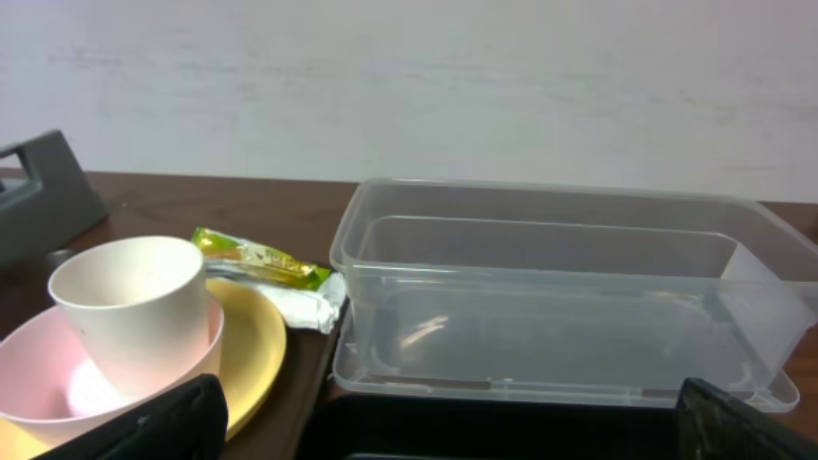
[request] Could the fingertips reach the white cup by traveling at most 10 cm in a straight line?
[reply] No.
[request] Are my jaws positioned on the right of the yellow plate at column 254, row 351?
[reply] Yes.
